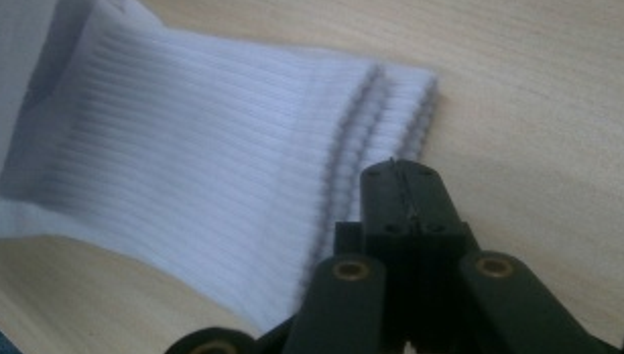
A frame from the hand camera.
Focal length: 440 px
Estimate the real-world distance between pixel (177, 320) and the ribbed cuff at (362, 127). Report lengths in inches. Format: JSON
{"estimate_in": 3.4}
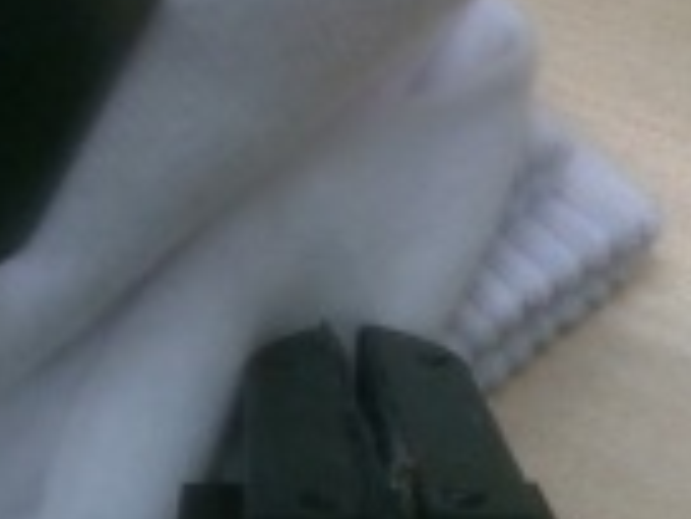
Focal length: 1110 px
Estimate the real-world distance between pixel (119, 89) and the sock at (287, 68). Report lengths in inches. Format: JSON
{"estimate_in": 0.5}
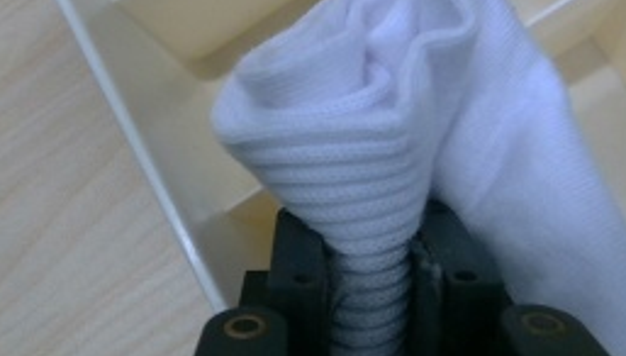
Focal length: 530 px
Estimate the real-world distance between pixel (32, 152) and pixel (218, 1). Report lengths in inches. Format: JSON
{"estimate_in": 3.7}
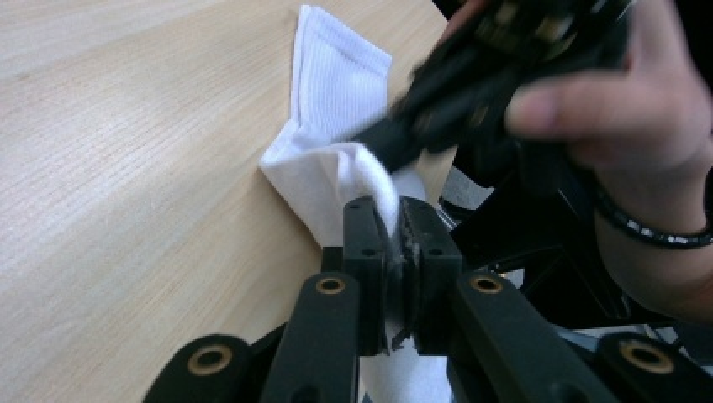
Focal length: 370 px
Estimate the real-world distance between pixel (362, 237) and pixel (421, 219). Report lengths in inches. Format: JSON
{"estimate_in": 0.7}
